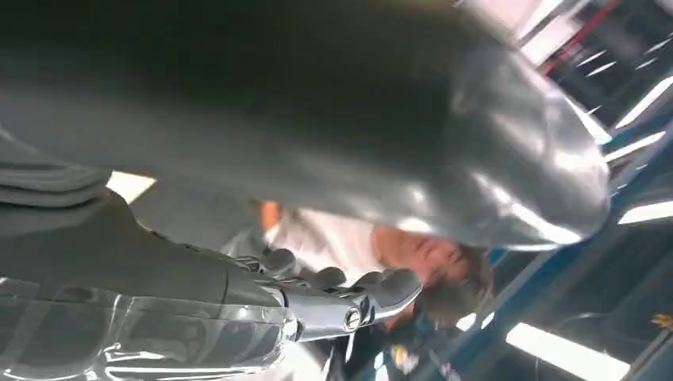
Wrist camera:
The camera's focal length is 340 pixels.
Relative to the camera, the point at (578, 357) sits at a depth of 219 centimetres.
